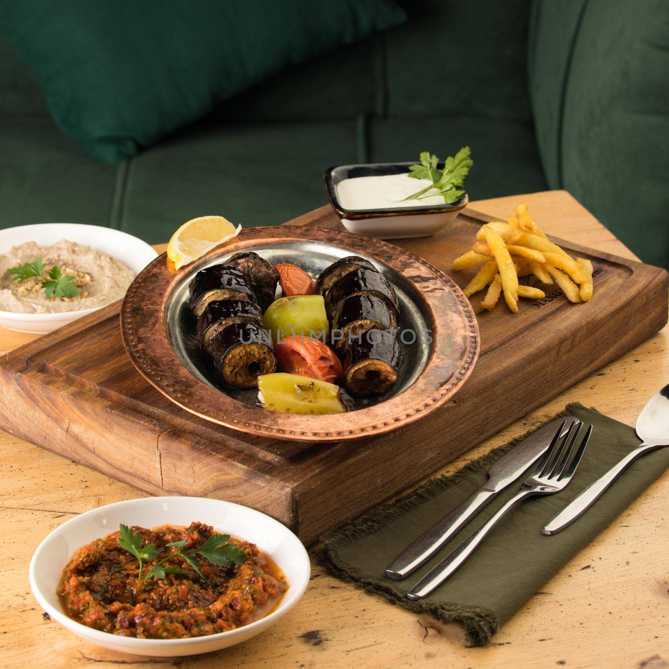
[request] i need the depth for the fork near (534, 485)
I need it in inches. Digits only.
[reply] 31.4
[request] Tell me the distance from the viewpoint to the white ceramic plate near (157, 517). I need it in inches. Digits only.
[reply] 28.9
